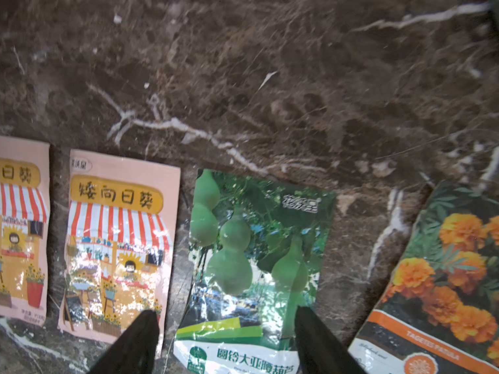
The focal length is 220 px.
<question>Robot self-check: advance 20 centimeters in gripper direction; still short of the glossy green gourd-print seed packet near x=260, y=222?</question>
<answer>no</answer>
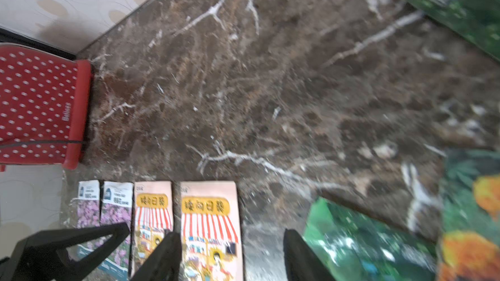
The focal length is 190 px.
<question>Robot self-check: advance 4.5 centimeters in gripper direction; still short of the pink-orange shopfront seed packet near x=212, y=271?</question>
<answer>yes</answer>
